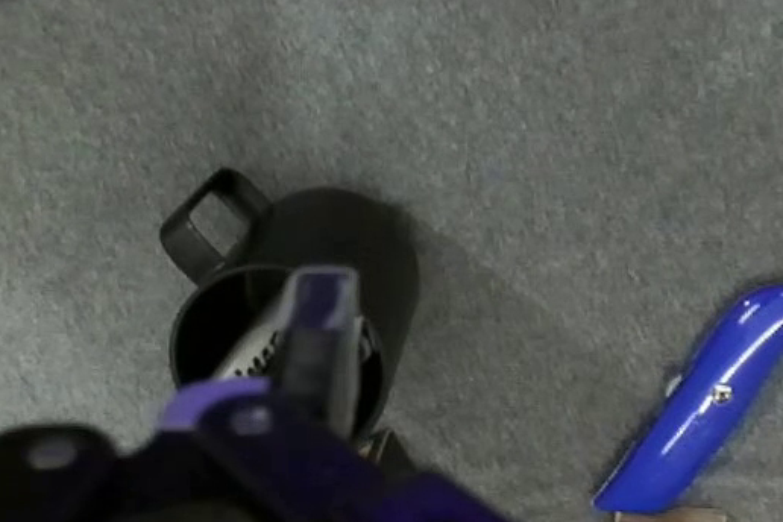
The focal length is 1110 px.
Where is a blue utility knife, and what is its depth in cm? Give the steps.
Pixel: (748, 340)
Edges: (679, 381), (738, 422)
Apparent size = sqrt((738 - 679)^2 + (422 - 381)^2) = 72 px
True size ≈ 3.2 cm
Distance = focal length * true size / apparent size = 1110 * 3.2 / 72 = 49.3 cm
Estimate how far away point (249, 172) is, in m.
0.501
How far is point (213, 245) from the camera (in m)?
0.433
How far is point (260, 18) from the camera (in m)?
0.477
